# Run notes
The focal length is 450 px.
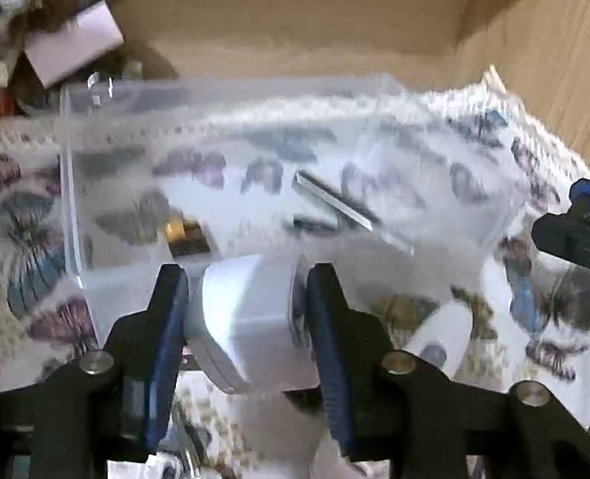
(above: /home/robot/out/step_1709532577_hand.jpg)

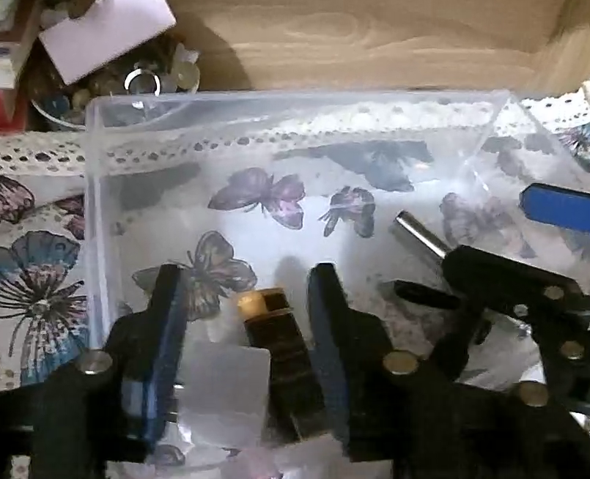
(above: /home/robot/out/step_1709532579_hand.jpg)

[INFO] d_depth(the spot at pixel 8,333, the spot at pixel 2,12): 29 mm
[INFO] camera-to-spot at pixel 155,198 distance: 245 mm
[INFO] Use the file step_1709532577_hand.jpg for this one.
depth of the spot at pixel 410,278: 269 mm
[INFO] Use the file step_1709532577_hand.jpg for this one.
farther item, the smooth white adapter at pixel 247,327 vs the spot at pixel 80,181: The spot at pixel 80,181
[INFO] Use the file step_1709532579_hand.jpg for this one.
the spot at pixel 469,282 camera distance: 159 mm
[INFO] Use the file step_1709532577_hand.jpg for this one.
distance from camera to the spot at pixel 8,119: 257 mm
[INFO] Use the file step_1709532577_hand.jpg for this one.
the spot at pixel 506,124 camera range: 480 mm
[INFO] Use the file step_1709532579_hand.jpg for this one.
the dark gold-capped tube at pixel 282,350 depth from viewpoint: 189 mm
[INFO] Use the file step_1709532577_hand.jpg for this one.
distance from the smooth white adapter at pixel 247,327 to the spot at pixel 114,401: 41 mm
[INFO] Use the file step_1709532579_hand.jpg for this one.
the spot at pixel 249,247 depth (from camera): 239 mm
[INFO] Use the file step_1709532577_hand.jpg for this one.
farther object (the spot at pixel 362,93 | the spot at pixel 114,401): The spot at pixel 362,93
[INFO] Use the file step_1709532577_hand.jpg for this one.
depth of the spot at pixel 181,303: 108 mm
